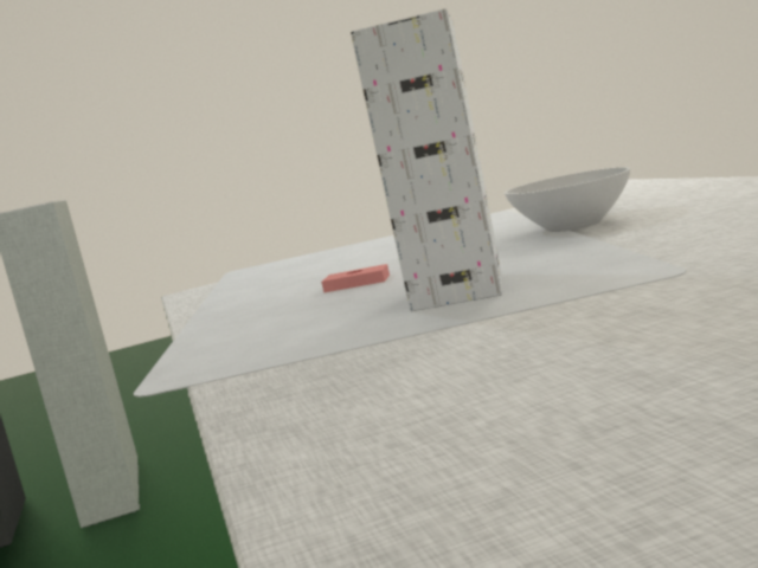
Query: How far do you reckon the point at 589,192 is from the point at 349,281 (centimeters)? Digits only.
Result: 25.7
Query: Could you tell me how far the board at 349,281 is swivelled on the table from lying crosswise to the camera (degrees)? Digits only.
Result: 9
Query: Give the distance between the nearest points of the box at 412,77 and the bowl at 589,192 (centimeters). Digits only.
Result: 15.1
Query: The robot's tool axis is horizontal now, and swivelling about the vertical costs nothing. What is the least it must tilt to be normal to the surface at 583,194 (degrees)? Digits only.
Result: 29
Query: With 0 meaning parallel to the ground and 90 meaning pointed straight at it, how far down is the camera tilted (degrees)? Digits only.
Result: 10
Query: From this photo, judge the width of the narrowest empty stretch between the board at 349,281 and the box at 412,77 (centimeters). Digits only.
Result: 8.4
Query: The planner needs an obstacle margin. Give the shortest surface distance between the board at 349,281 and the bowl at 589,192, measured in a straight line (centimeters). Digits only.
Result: 15.4
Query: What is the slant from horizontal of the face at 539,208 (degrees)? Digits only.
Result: 54
